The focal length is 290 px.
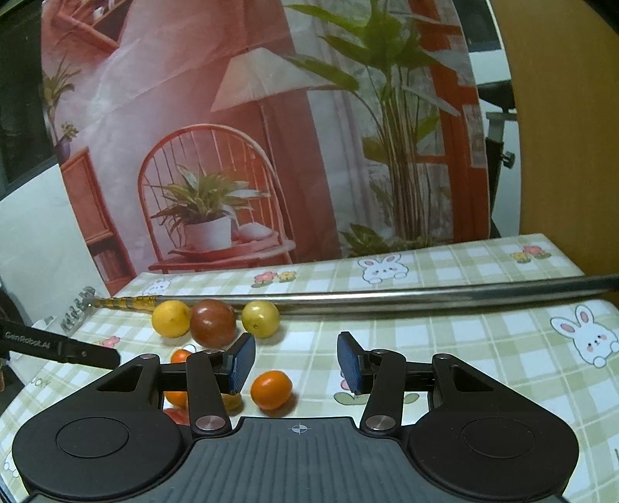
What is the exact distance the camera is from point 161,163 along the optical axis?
2.177 ft

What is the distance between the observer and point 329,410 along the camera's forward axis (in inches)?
9.45

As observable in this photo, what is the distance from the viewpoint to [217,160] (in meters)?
0.645

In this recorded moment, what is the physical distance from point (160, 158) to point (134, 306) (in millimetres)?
397

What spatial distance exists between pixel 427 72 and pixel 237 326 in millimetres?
622

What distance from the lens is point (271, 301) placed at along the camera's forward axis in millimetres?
379

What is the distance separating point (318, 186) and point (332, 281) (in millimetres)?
292

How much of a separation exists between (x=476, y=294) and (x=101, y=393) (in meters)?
0.344

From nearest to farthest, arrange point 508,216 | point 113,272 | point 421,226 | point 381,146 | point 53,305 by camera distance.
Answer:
point 381,146, point 421,226, point 508,216, point 113,272, point 53,305

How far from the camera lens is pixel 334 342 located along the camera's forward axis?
0.319 metres

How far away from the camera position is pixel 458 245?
44.7cm

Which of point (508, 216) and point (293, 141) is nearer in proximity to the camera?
point (293, 141)

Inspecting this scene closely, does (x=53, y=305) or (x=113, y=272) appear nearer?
(x=113, y=272)

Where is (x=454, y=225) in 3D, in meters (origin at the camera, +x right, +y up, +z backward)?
(0.373, 0.108, -0.610)

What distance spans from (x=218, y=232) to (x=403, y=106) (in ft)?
1.794

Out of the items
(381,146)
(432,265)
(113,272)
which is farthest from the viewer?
(113,272)

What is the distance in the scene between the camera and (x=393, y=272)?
1.379 feet

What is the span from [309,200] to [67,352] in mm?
592

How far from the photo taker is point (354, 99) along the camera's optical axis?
1.744ft

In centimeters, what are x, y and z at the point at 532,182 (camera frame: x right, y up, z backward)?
(42.9, 16.1, -38.1)

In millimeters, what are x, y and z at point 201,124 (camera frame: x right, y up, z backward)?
(-229, 349, -603)

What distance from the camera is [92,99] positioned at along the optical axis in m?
0.583

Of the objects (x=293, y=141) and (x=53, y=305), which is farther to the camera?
(x=53, y=305)
